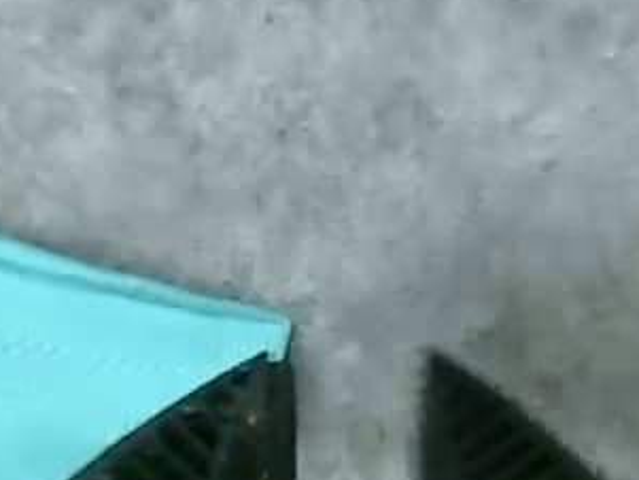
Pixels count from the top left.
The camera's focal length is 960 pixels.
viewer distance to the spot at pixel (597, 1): 0.116 m
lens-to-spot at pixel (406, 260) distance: 0.133 m
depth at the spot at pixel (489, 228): 0.130 m
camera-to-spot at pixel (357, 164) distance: 0.127 m
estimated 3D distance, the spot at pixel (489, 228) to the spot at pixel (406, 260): 0.012 m
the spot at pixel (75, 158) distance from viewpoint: 0.129 m
